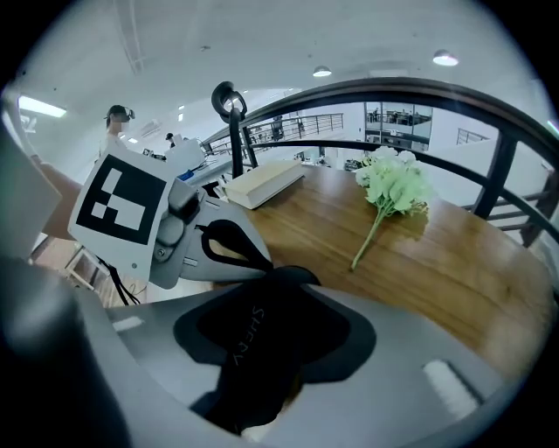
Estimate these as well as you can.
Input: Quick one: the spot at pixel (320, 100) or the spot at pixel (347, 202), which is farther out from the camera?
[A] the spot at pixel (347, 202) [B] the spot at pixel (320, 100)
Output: [B]
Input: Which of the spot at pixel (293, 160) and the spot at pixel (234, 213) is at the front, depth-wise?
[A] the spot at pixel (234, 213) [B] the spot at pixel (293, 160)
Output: [A]
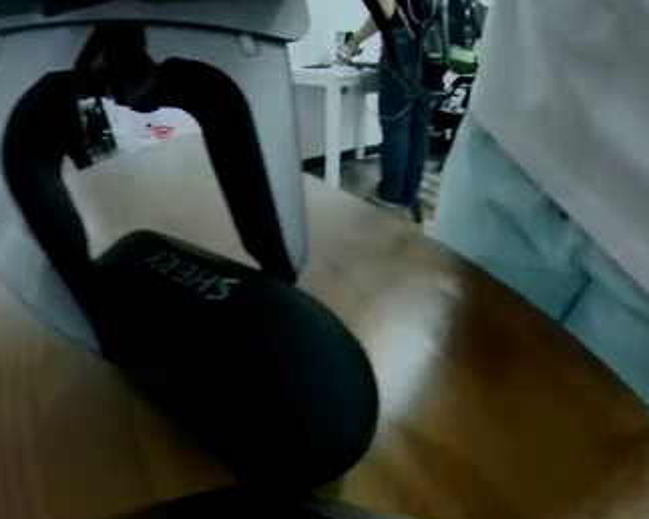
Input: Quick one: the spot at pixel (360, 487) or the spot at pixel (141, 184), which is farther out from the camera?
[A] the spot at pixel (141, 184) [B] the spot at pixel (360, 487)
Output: [A]
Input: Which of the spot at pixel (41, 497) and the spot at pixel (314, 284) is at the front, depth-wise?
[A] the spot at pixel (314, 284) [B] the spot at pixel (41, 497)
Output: [B]
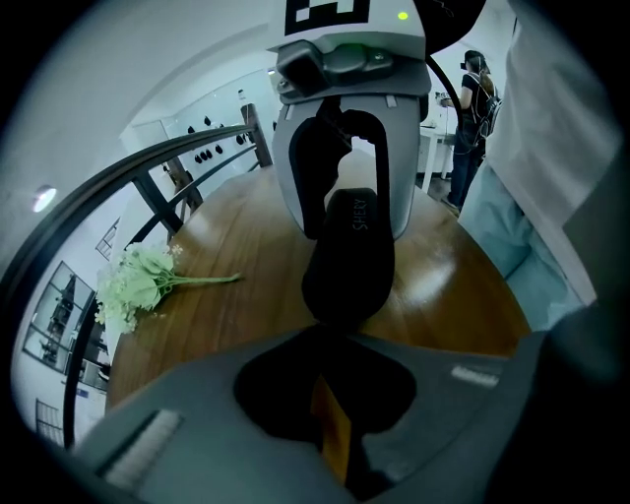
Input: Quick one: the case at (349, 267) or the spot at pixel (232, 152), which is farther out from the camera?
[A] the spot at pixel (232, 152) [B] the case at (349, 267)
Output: [A]
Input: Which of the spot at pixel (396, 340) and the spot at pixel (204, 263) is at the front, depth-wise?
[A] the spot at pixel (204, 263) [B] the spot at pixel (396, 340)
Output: [B]
